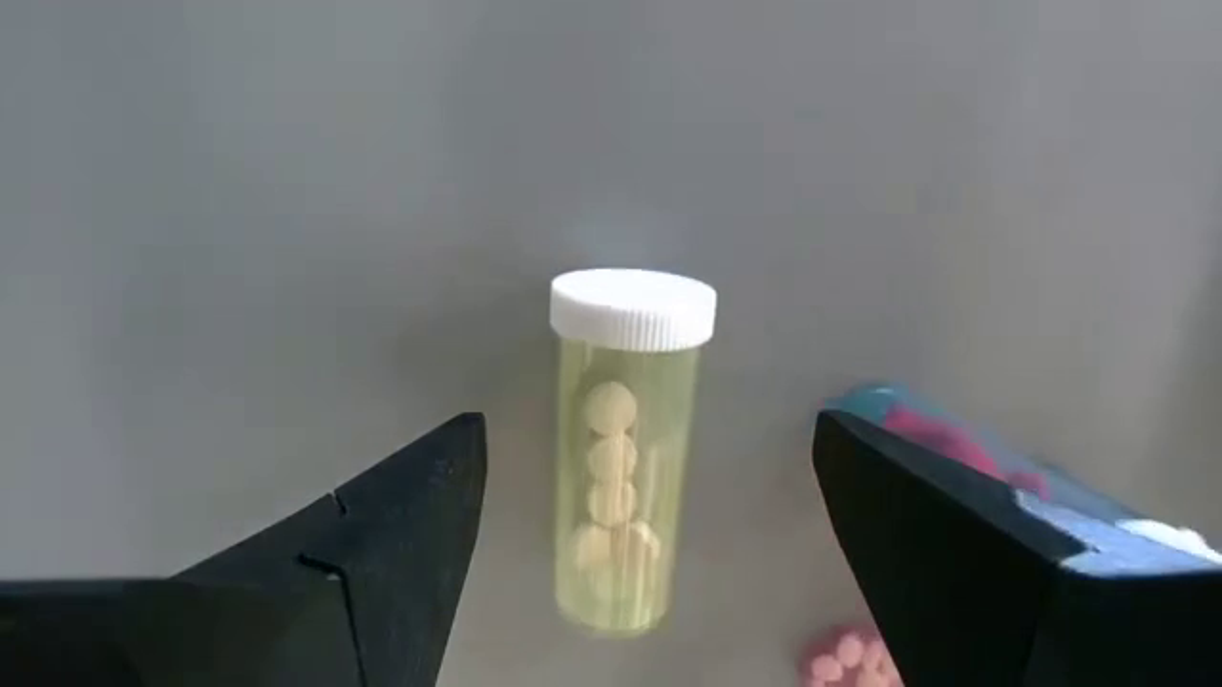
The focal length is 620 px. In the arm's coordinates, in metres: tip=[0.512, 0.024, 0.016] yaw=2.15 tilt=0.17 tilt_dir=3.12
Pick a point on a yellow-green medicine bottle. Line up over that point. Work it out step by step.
Yellow-green medicine bottle: at (621, 468)
Where the gripper would land: (667, 444)
Gap right in the image ≈ -0.008 m
Gap up in the image ≈ -0.003 m
Image right, in the arm's axes = (cos(yaw), sin(yaw)) = (cos(2.15), sin(2.15)) = (-0.547, 0.837)
Image up, in the arm's axes = (-sin(yaw), cos(yaw)) = (-0.837, -0.547)
Move = gap right × image right + gap up × image up = -0.008 × (-0.547, 0.837) + (-0.003) × (-0.837, -0.547) = (0.007, -0.005) m
Target = tip + move = (0.512, 0.024) + (0.007, -0.005) = (0.519, 0.019) m
Distance to move = √(0.007² + (-0.005)²) = 0.009 m
Lined up to begin with (within 0.02 m)? 0.009 < 0.02, so yes
